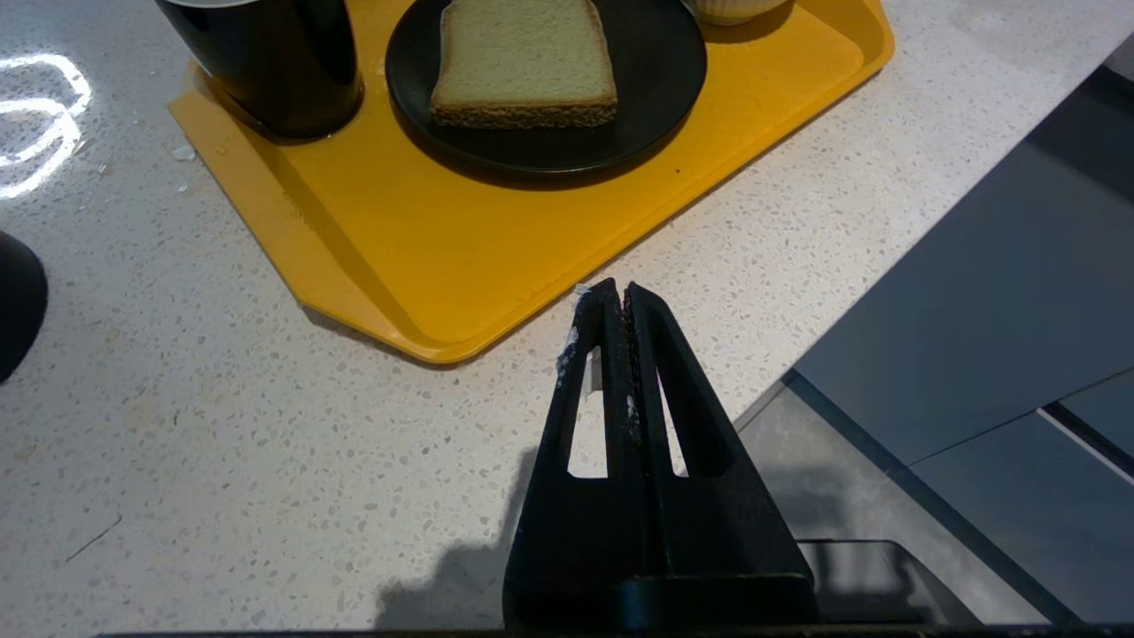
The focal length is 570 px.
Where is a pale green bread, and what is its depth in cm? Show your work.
Position in the image: (525, 58)
Edge pixels: (441, 64), (609, 64)
Apparent size = 609 - 441 = 168 px
Actual size ≈ 10.2 cm
Distance = focal length × actual size / apparent size = 570 × 10.2 / 168 = 34.6 cm
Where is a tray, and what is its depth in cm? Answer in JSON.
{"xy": [427, 251], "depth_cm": 31.3}
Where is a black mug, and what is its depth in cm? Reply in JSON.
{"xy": [269, 45], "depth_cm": 28.3}
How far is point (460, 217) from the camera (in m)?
0.323
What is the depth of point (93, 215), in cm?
32.5
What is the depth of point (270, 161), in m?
0.314
